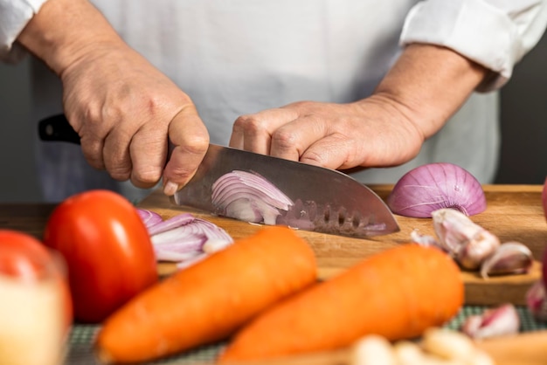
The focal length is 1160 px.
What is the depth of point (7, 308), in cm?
61.8
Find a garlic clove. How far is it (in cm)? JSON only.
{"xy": [464, 237], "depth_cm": 80.9}
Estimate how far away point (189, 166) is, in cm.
95.0
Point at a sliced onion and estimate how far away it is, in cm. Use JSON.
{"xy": [437, 191], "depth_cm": 95.0}
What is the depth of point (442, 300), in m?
0.713
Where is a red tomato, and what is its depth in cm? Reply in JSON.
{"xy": [101, 251], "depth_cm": 71.8}
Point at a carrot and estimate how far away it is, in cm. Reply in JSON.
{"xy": [356, 306], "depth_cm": 69.5}
